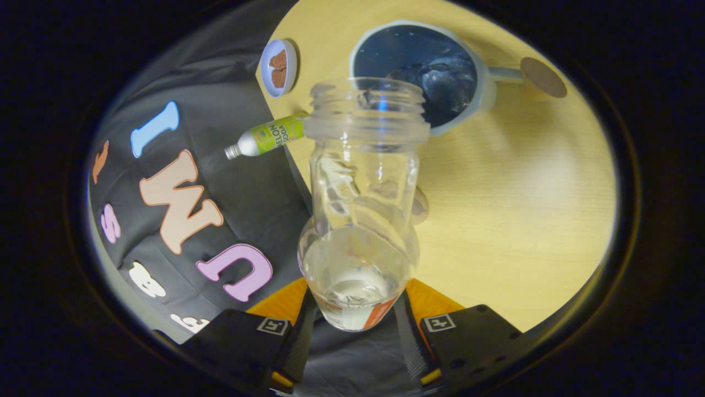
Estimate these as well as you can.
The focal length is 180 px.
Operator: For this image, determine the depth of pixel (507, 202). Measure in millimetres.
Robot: Approx. 154mm.
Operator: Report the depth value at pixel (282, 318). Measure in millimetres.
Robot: Approx. 74mm.
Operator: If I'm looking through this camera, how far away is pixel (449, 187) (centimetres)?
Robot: Approx. 21.4cm.
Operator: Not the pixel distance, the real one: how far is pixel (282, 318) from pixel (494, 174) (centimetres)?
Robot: Approx. 23.6cm.
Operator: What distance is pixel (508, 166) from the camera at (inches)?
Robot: Approx. 5.3in.
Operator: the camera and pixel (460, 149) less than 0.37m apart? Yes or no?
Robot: Yes.
